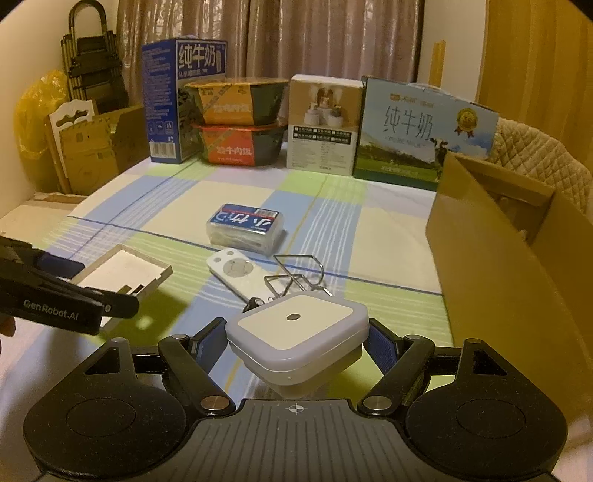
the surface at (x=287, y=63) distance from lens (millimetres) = 1171
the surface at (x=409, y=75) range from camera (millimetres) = 1067
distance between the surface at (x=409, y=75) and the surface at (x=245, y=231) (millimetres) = 1302
